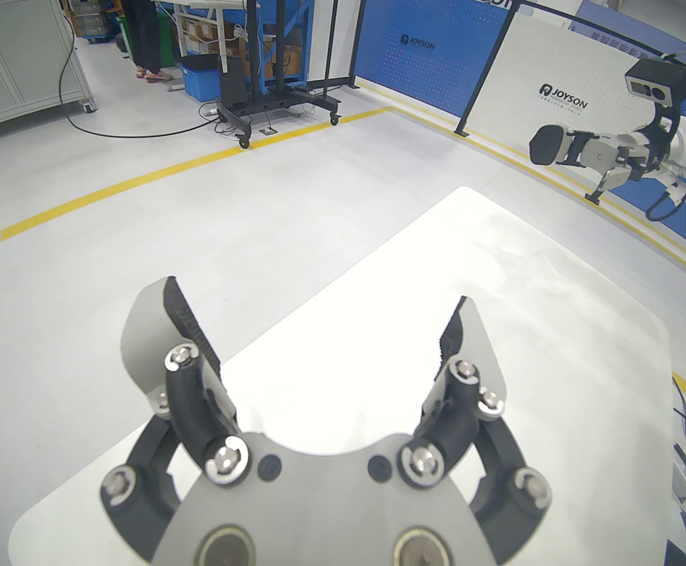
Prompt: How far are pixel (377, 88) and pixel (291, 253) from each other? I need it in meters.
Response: 2.94

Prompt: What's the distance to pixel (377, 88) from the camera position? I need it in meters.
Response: 3.03

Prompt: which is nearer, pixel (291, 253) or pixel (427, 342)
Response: pixel (427, 342)

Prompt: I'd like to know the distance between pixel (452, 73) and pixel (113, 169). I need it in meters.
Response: 3.08

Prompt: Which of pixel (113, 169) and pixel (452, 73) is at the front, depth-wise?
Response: pixel (113, 169)

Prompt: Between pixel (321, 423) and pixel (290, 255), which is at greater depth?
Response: pixel (290, 255)

